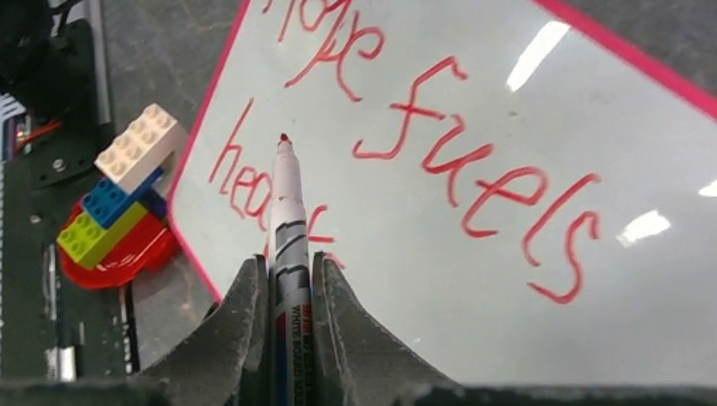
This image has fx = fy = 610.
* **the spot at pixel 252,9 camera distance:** 0.381 m
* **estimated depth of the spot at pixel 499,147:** 0.273 m
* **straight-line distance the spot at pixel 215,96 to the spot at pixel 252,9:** 0.067 m
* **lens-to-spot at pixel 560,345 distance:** 0.260 m
